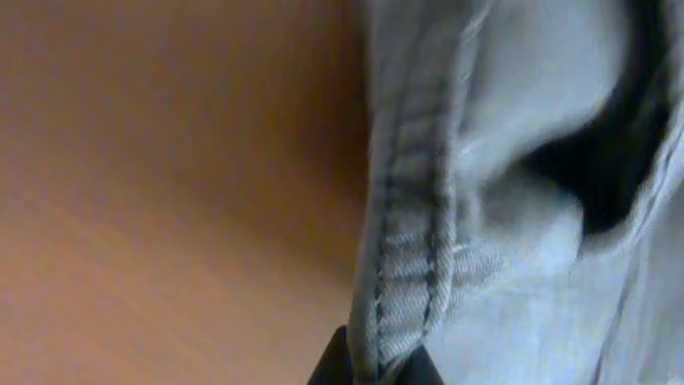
**which of the surface at (357, 236) and the surface at (106, 170) does the camera see from farther away
A) the surface at (106, 170)
B) the surface at (357, 236)**
B)

**How far apart are the surface at (357, 236) and the surface at (281, 256) in real space, point to point?
A) 47 mm
B) 75 mm
C) 119 mm
D) 30 mm**
D)

**How much distance separates the camera from the surface at (22, 2)?
A) 319 mm
B) 95 mm
C) 174 mm**
C)

